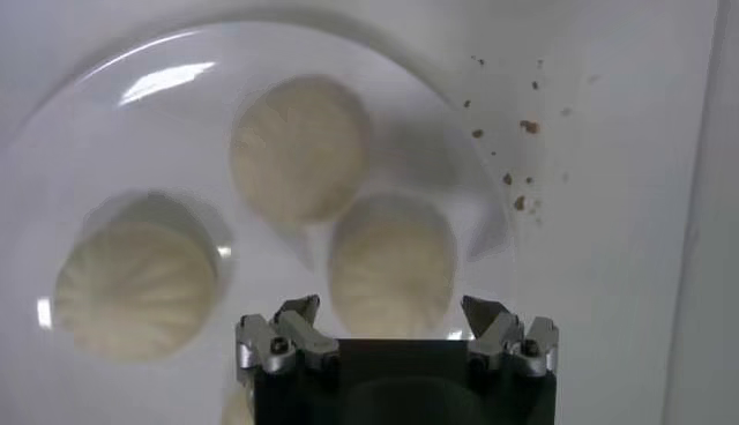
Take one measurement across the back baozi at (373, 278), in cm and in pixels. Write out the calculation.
Physical size ≈ 8.4 cm
Edge pixels: (331, 278), (452, 278)
Size in the image = 452 − 331 = 121 px
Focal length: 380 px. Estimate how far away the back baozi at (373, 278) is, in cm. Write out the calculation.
Depth = focal length × physical size ÷ size in the image = 380 × 8.4 ÷ 121 = 26.4 cm
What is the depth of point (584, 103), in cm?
27.6
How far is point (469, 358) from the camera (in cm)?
15.2
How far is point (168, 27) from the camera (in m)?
0.227
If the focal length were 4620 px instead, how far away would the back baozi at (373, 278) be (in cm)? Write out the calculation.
Depth = focal length × physical size ÷ size in the image = 4620 × 8.4 ÷ 121 = 320.7 cm
